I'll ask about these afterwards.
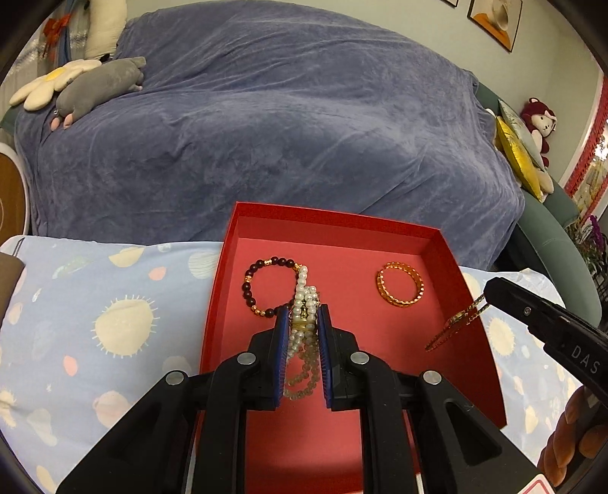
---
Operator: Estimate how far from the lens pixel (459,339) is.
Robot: Somewhere near 19.8 centimetres.
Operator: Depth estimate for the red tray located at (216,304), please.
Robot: I'd say 16.0 centimetres.
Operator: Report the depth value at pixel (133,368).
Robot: Pixel (133,368) sits about 13.7 centimetres away.
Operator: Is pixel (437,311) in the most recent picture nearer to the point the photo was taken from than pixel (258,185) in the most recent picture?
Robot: yes
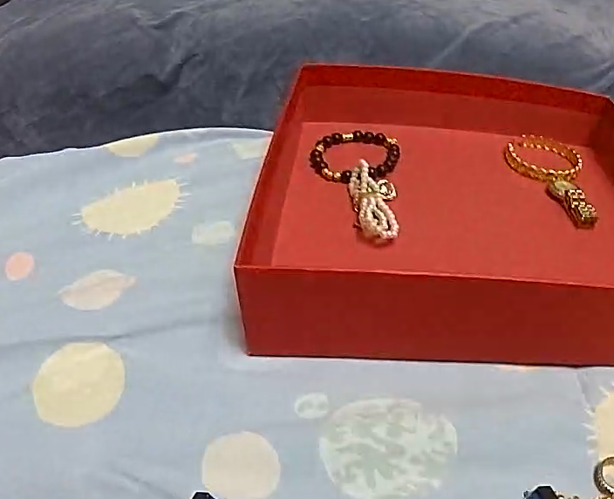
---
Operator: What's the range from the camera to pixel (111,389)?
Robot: The camera is 21.6 centimetres from pixel (111,389).
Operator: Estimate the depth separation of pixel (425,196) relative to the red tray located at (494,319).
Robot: Pixel (425,196) sits 12.3 centimetres further back.
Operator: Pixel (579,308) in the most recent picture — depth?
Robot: Pixel (579,308) in the most recent picture sits about 19.8 centimetres away.
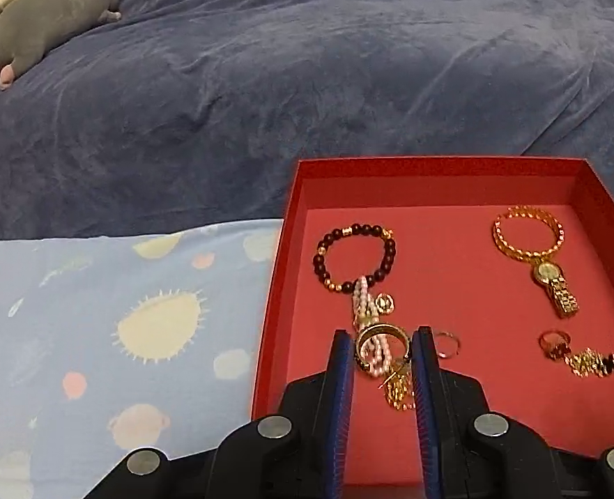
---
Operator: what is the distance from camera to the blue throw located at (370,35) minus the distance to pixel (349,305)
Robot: By about 38.6 centimetres.
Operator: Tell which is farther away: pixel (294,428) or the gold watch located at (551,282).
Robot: It would be the gold watch located at (551,282).
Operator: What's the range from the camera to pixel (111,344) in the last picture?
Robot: The depth is 27.8 centimetres.
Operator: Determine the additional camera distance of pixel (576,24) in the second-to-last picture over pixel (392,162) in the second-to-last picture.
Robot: 41.8 centimetres.
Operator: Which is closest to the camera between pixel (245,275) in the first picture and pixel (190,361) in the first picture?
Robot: Should be pixel (190,361) in the first picture.
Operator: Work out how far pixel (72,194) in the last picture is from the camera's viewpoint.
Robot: 81.3 centimetres, roughly.
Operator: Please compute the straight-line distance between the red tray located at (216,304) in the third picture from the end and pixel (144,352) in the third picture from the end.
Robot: Somewhere around 8.2 centimetres.
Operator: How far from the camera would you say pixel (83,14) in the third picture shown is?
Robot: The camera is 87.2 centimetres from pixel (83,14) in the third picture shown.
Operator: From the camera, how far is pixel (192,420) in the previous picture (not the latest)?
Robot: Its depth is about 20.3 centimetres.
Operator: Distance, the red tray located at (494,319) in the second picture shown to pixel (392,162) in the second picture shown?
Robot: About 17.1 centimetres apart.
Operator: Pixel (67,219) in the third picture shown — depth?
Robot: It's 84.8 centimetres away.
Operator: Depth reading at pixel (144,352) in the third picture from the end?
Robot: Looks like 14.9 centimetres.
